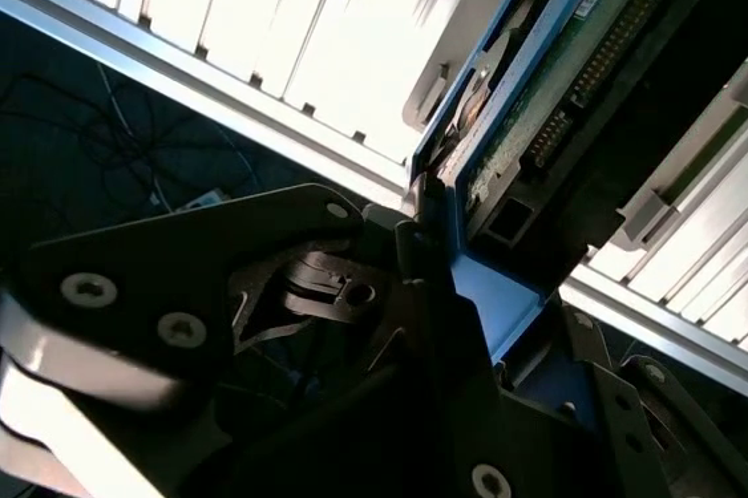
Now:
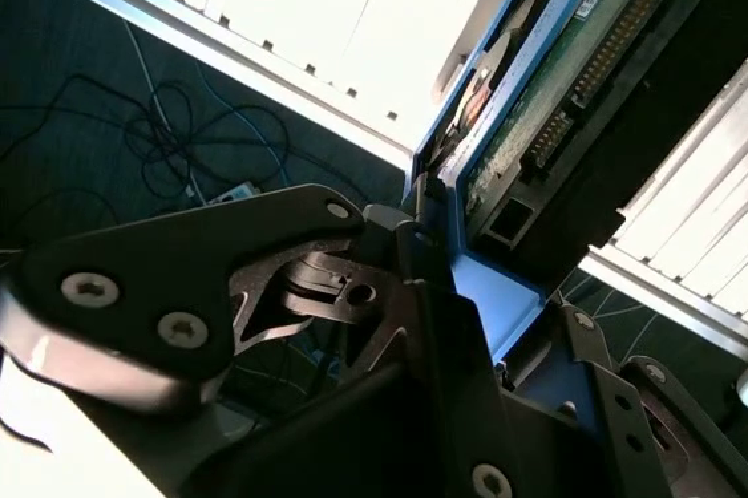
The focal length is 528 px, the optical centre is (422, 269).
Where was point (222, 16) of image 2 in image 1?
[144, 17]
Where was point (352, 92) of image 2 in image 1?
[310, 108]
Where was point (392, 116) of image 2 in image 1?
[359, 137]
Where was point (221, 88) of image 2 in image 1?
hidden
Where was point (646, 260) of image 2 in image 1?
[663, 302]
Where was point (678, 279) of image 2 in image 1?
[699, 323]
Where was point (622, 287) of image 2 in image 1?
[637, 333]
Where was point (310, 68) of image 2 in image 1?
[255, 80]
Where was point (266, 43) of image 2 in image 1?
[200, 49]
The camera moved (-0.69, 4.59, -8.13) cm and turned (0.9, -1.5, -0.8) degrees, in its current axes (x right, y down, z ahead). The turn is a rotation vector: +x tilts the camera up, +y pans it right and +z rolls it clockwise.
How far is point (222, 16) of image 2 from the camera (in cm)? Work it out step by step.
Same point in image 1: (144, 17)
Lens distortion: small
Without the rotation = (144, 17) rotated by (-0.9, 1.5, 0.8) degrees = (167, 27)
Disparity in x = 167 - 222 = -55 px
Pixels from centre = 167 - 422 = -255 px
Depth = (focal length · move right - pixels from centre · move ahead) / disparity = (528 · (-0.69) - (-255) · (-8.13)) / (-55) = (-364.32 - 2073.15) / (-55) = -2437.47 / (-55) = 44.3 cm
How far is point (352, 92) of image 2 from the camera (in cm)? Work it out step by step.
Same point in image 1: (310, 108)
Lens distortion: small
Without the rotation = (310, 108) rotated by (-0.9, 1.5, 0.8) degrees = (327, 116)
Disparity in x = 327 - 352 = -25 px
Pixels from centre = 327 - 422 = -95 px
Depth = (focal length · move right - pixels from centre · move ahead) / disparity = (528 · (-0.69) - (-95) · (-8.13)) / (-25) = (-364.32 - 772.35) / (-25) = -1136.67 / (-25) = 45.5 cm
